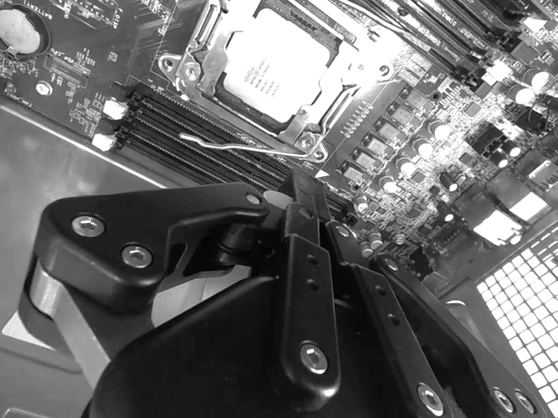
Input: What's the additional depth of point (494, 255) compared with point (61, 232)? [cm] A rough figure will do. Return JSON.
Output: {"estimate_cm": 14}
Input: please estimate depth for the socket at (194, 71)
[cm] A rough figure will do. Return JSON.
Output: {"estimate_cm": 17}
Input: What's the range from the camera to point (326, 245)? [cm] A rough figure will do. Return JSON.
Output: {"estimate_cm": 12}
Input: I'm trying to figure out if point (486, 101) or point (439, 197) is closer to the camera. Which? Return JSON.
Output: {"estimate": "point (486, 101)"}
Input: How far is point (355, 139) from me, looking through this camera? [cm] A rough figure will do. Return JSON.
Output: {"estimate_cm": 20}
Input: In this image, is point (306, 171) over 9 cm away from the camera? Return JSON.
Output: {"estimate": true}
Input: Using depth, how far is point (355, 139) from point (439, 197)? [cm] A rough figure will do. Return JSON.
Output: {"estimate_cm": 7}
